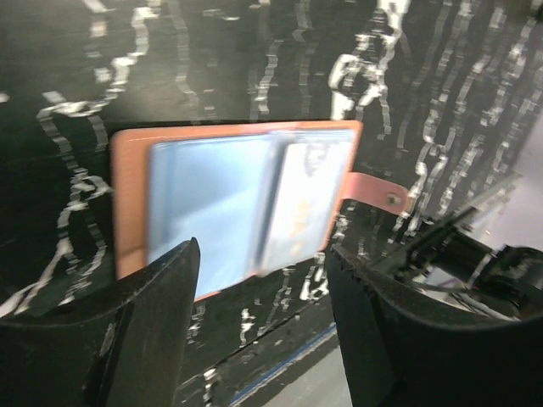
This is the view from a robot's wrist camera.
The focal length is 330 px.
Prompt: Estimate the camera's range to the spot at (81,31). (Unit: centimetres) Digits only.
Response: 10.5

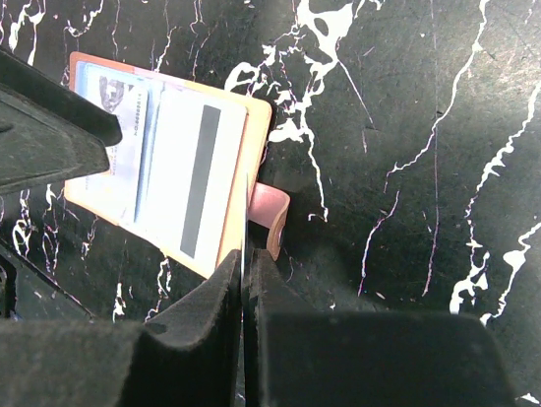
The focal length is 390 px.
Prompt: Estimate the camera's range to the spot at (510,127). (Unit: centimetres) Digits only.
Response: 14.4

